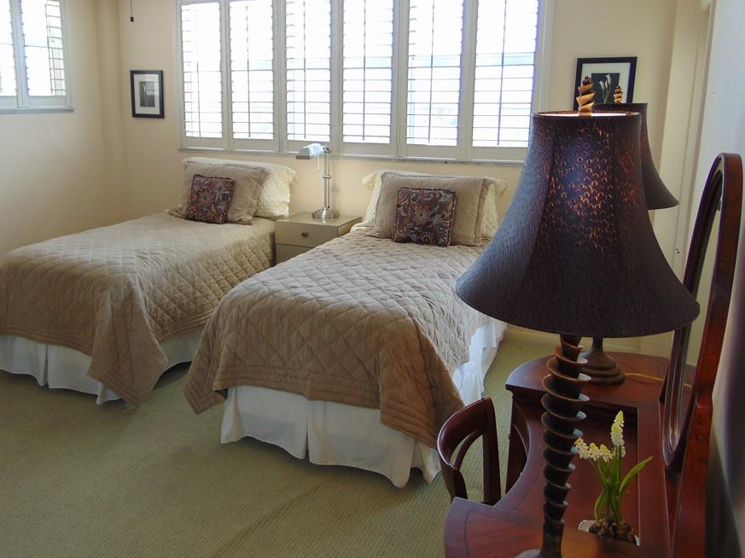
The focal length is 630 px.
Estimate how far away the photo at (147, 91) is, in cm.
533.0
